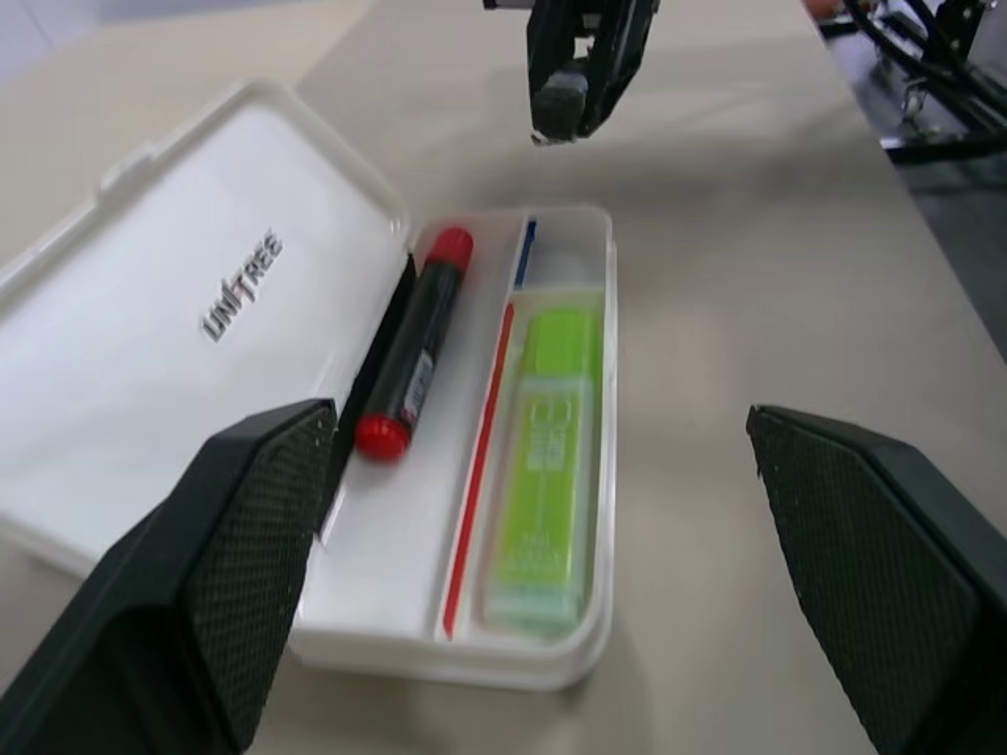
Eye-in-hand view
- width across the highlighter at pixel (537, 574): 0.023 m.
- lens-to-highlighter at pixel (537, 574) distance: 0.153 m.
